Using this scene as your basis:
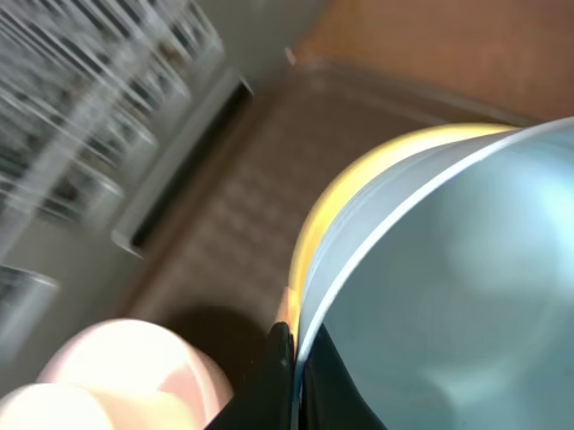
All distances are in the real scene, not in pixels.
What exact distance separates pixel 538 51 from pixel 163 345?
295 millimetres

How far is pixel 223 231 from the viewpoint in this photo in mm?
280

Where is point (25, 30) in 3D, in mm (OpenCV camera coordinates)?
(-300, -212, 445)

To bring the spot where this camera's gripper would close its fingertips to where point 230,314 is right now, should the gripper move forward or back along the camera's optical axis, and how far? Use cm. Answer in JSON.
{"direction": "forward", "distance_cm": 16.0}

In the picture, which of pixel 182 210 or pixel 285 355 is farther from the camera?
pixel 182 210

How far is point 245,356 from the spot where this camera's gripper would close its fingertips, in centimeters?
15.9

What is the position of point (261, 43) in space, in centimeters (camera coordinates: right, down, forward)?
(-1.9, -13.0, 29.2)

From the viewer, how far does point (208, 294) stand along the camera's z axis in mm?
266

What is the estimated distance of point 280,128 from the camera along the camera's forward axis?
0.295m

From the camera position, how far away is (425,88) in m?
0.263

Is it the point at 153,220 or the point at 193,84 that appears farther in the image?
the point at 153,220

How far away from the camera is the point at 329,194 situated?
0.788 ft

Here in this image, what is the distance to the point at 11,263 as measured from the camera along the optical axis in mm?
218

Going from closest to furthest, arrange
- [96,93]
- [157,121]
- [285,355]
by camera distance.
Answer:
[285,355] → [96,93] → [157,121]

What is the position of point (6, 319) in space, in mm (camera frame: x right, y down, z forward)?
(-164, 61, 228)

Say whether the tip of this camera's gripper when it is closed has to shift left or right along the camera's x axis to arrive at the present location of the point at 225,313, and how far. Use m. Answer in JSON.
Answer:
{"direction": "left", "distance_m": 0.042}

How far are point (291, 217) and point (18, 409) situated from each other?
0.576 feet

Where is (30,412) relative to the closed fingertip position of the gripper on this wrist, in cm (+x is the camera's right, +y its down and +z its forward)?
(-11.6, 5.4, 7.9)

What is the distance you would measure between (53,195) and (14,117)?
26.1 centimetres

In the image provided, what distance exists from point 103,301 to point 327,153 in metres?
0.191

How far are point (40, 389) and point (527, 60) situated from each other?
0.334 metres

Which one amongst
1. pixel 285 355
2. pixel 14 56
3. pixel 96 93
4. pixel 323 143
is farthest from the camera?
pixel 14 56

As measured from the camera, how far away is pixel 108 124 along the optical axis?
0.230 m

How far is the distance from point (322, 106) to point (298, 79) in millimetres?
36

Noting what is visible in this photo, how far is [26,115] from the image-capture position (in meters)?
0.404

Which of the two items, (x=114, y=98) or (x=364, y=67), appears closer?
(x=114, y=98)

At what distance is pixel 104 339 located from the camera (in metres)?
0.219
